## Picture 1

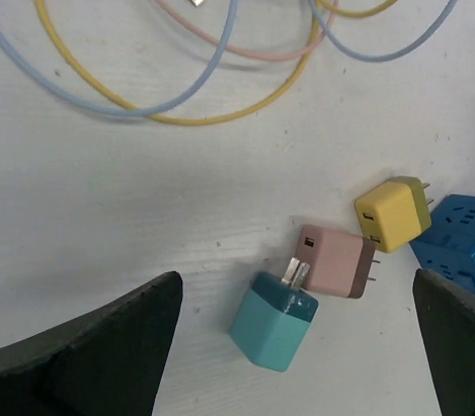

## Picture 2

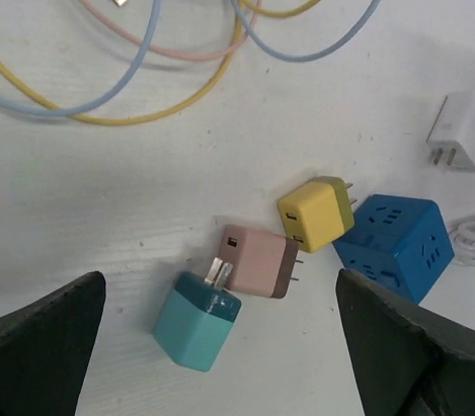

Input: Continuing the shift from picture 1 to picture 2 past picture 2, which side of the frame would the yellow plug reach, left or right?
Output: left
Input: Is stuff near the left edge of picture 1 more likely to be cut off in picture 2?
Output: yes
